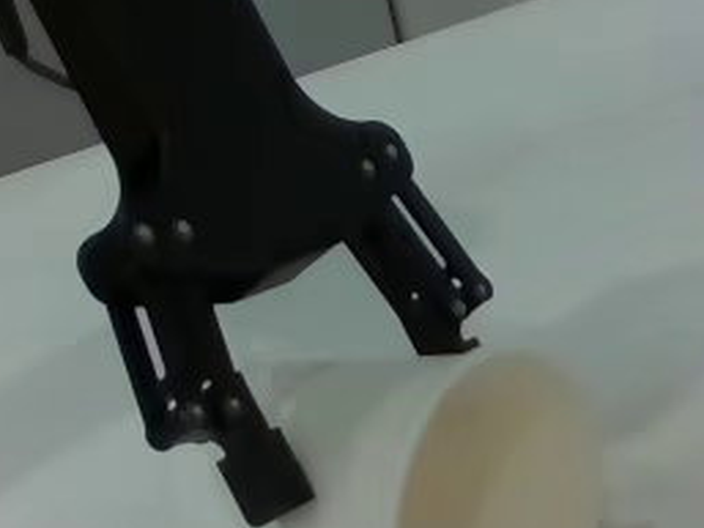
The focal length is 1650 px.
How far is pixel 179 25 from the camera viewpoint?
0.36m

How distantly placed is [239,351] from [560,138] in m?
0.18

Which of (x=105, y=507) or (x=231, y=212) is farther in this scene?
(x=105, y=507)

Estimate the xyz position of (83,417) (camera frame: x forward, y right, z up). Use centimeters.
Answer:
(52.7, -8.5, -4.9)

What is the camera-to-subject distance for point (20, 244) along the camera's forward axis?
670 millimetres

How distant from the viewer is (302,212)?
365 millimetres

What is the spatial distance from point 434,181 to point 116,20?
0.977 ft

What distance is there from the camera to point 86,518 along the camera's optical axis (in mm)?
472

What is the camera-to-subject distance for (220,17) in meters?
0.36

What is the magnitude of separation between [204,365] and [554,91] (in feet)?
1.22

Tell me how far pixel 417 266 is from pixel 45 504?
158 mm

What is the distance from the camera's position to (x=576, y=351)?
49.7cm

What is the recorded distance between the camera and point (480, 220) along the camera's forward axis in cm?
59.8

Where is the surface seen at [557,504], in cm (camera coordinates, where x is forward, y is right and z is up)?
(40.0, 5.0, -5.8)

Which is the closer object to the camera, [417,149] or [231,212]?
[231,212]

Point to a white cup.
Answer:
(483, 502)

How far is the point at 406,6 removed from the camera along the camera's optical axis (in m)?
2.09
